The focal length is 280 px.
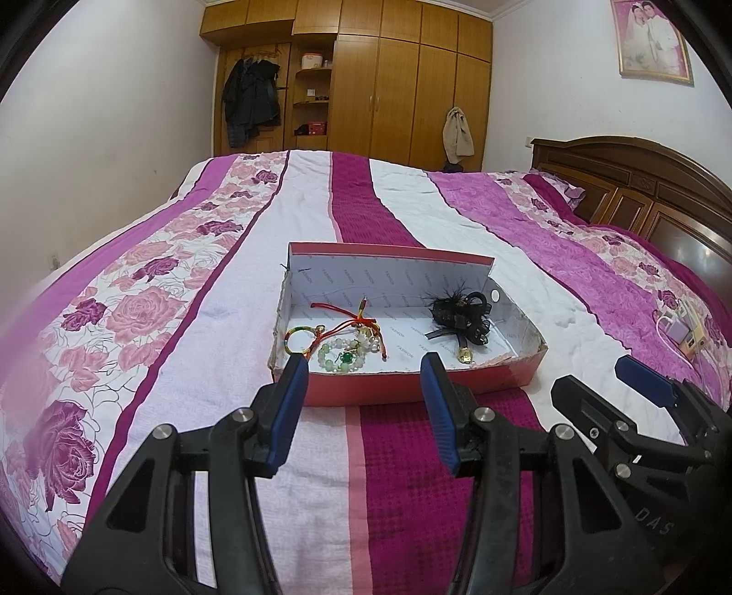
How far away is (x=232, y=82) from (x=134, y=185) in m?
1.707

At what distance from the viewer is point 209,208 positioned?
70.2cm

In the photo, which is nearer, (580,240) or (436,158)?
(580,240)

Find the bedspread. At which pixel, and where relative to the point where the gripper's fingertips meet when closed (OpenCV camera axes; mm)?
[206,366], offset (-154, 39, 112)

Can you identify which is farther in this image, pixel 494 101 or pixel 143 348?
pixel 494 101

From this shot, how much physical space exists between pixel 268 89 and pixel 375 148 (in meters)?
1.375

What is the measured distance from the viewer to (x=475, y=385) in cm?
23.4

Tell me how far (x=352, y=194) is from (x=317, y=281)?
2.457 feet

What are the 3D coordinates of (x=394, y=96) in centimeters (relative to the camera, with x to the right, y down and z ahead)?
(30.4, -181.2, 214.0)

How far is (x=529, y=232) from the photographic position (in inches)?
32.04

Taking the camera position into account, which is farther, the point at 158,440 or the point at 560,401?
the point at 560,401

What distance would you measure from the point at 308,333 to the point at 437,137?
2.696 meters

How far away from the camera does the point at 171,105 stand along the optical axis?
5.256 ft

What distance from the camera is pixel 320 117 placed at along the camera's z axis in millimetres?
2550

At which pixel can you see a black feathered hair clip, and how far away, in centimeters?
(460,315), 30.9 centimeters

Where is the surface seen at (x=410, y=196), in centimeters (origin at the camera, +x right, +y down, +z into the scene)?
(19.3, -37.5, 104.8)

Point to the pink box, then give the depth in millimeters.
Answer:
[411, 391], 223 millimeters

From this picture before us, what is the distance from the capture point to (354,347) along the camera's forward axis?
0.945ft

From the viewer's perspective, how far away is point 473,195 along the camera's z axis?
110.3cm

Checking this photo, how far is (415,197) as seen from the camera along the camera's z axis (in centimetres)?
103.9
